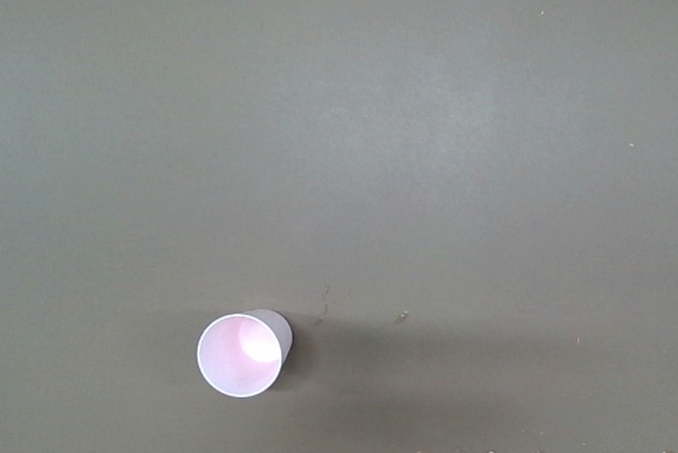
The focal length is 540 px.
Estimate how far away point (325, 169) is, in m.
0.54
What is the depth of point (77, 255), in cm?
55.7
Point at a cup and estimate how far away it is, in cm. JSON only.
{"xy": [244, 349], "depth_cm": 55.7}
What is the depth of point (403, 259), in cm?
55.1
